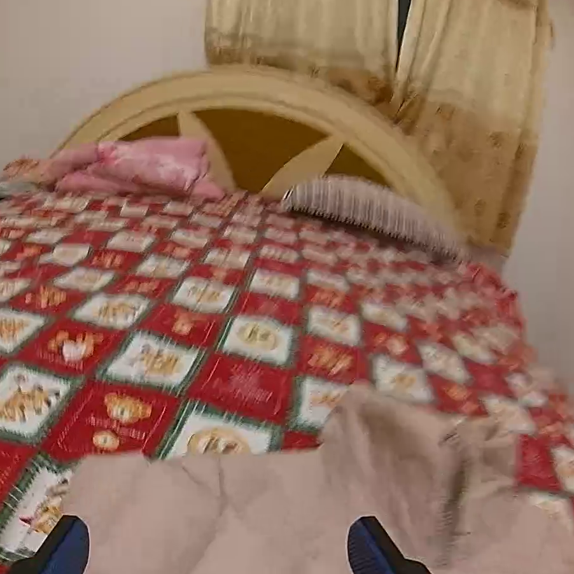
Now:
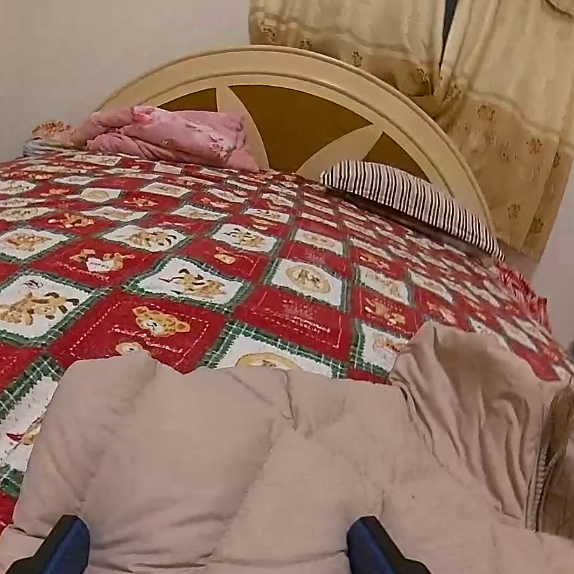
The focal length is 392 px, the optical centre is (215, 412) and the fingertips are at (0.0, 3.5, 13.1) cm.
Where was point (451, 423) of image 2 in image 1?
[367, 479]
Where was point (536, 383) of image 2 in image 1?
[439, 439]
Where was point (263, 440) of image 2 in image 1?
[201, 520]
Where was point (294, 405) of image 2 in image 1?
[224, 489]
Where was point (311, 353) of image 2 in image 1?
[252, 422]
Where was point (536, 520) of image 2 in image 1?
[444, 555]
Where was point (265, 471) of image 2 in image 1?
[203, 549]
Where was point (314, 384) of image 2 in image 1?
[243, 466]
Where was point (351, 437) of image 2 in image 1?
[273, 510]
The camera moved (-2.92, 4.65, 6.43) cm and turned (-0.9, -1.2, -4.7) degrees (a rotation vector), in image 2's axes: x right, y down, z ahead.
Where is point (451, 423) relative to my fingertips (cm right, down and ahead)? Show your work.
Match in image 1: (367, 479)
Lens distortion: too large to triangulate
Depth by eye ≈ 20.1 cm
Right of the camera ≈ 13.9 cm
Down from the camera ≈ 0.6 cm
From the fingertips = (right, down, depth) − fingertips = (13.9, 0.6, 20.1) − (0.0, 3.5, 13.1) = (13.9, -2.9, 7.0) cm
Between the fingers? no
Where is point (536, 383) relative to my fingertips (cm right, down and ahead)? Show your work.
Match in image 1: (439, 439)
Lens distortion: too large to triangulate
Depth by eye ≈ 17.0 cm
Right of the camera ≈ 18.6 cm
Down from the camera ≈ -1.7 cm
From the fingertips = (right, down, depth) − fingertips = (18.6, -1.7, 17.0) − (0.0, 3.5, 13.1) = (18.6, -5.2, 3.9) cm
Between the fingers? no
